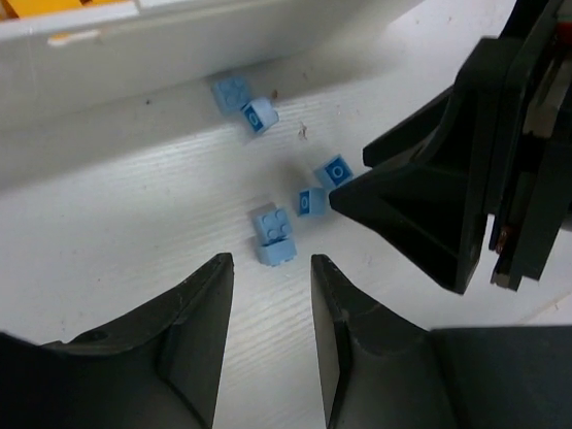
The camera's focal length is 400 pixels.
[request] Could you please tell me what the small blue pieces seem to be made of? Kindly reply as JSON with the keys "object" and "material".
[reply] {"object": "small blue pieces", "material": "plastic"}
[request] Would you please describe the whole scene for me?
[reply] Several small blue pieces are scattered on a pale surface, with the side of a white container along the top and a bit of orange-yellow visible inside it. Black gripper fingers reach in from the bottom edge. Another dark, gripper-like device comes in from the right.
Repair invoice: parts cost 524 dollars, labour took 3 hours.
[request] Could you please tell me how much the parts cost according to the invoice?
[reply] The parts cost 524 dollars.
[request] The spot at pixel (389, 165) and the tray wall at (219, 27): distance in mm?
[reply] 87
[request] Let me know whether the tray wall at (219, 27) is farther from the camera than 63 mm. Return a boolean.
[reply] True
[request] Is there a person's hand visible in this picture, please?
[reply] No, there isn't.
